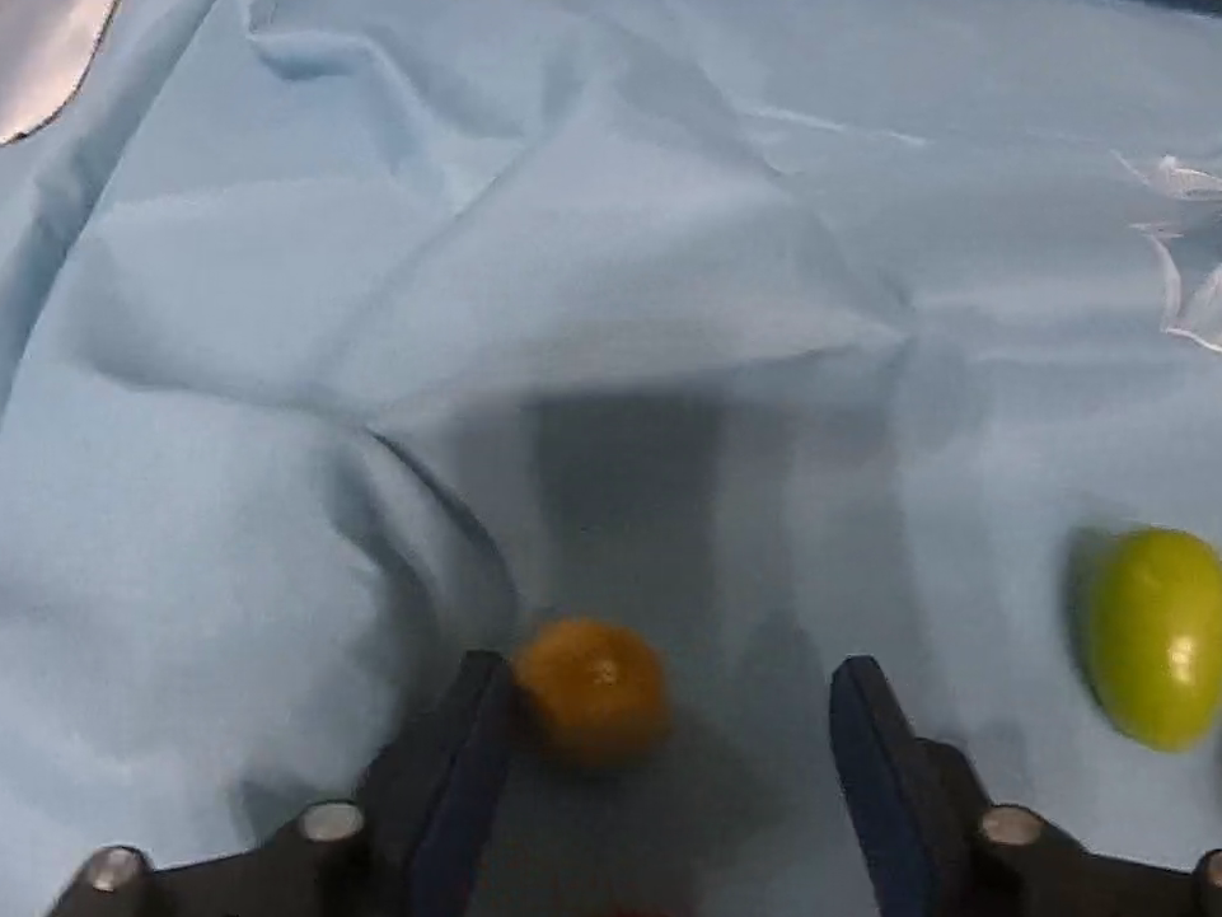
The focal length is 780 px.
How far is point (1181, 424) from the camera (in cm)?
17.4
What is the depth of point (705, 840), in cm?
12.5
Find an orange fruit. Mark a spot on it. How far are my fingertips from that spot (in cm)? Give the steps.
Where the fingertips would meet: pixel (685, 683), depth ≈ 13.1 cm
Orange fruit: pixel (589, 692), depth ≈ 12.0 cm
Ahead = object depth - fingertip depth = 12.0 - 13.1 = -1.1 cm
Right of the fingertips ≈ -1.5 cm
Down from the fingertips ≈ -0.1 cm
Total distance = √(ahead² + right² + down²) = √((-1.1)² + (-1.5)² + (-0.1)²) = 1.9 cm
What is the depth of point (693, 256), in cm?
16.2
